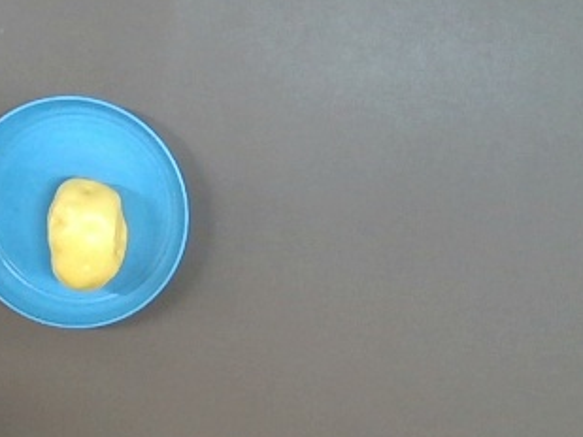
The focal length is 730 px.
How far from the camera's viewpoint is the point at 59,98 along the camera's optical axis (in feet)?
1.916

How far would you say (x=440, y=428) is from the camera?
672mm

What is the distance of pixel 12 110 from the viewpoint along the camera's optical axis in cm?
57.9

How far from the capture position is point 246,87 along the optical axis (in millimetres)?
609

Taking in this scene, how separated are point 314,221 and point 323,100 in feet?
0.334

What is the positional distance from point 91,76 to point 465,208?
333mm

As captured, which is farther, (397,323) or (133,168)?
(397,323)

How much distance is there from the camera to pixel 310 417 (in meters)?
0.663

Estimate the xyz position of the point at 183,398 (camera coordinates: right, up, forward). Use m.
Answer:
(-0.098, -0.163, 0.653)

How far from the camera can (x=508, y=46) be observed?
2.021 feet

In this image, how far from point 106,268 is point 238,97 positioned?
0.588 ft

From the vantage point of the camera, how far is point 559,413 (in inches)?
26.58

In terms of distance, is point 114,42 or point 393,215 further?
point 393,215

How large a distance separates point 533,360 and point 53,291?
42.2 centimetres

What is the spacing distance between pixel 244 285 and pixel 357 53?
217 millimetres

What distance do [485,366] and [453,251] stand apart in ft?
0.354

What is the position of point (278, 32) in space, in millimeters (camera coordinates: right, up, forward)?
(-12, 152, 602)

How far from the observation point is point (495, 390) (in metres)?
0.668

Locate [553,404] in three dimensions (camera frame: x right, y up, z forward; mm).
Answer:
(227, -163, 673)

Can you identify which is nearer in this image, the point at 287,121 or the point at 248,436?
the point at 287,121

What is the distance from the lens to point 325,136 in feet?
2.034
